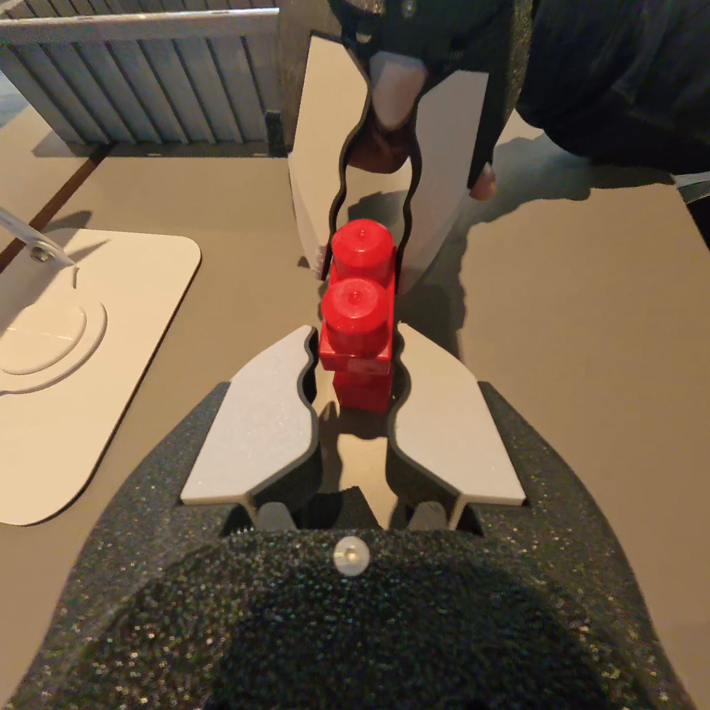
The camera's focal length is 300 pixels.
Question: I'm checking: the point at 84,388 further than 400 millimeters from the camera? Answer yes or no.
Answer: no

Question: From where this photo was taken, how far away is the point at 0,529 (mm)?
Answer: 168 millimeters

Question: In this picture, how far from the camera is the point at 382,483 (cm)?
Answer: 17.0 centimeters

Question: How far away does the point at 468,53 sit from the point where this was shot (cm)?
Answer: 11.7 centimeters

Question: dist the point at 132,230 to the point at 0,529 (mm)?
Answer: 243 millimeters

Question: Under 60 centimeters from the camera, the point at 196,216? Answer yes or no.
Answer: yes

